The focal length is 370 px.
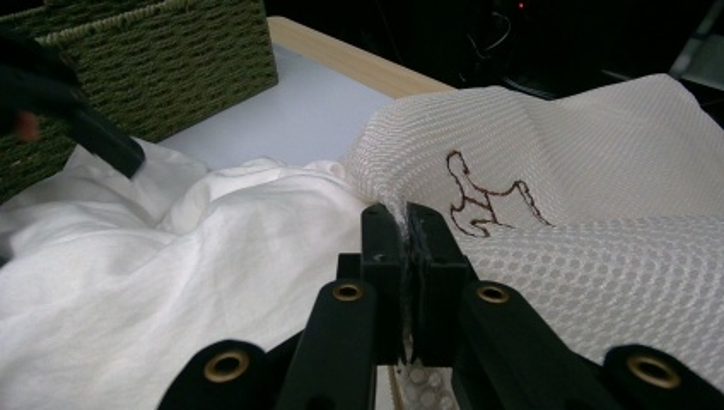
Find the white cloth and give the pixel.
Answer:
[173, 282]

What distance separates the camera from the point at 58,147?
319 mm

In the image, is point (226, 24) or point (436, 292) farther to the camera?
point (226, 24)

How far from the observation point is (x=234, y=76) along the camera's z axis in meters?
0.403

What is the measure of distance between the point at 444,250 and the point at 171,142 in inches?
14.81

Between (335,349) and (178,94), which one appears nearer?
(335,349)

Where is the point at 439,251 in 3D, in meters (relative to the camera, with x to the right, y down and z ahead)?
(0.017, 0.010, 0.079)

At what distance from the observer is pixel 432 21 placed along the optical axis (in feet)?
4.534

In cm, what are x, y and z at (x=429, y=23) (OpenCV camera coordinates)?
(25.6, -68.3, 139.1)

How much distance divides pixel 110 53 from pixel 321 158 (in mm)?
197

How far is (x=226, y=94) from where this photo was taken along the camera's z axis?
40.7 cm

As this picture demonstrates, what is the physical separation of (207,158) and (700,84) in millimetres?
1571

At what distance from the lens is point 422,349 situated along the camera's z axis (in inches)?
3.11

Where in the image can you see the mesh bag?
[583, 240]

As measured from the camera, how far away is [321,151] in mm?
360

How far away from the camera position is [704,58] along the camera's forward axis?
3.851 feet

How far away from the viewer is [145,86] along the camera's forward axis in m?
0.342

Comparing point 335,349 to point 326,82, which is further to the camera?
point 326,82

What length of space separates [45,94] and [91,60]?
0.456 feet
